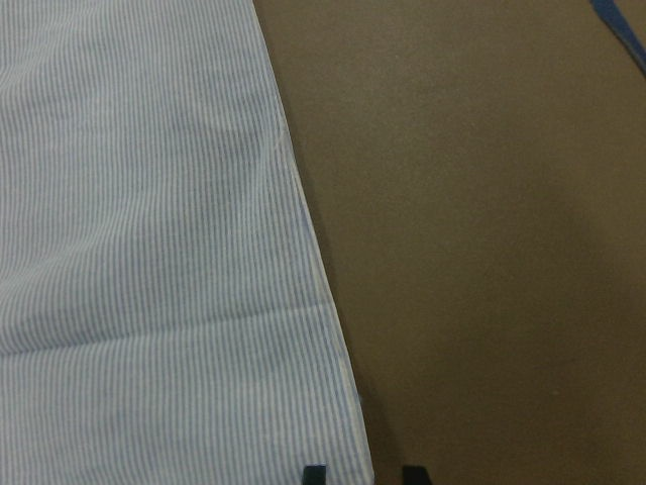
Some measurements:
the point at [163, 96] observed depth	9 in
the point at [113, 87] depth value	9 in
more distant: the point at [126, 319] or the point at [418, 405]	the point at [126, 319]
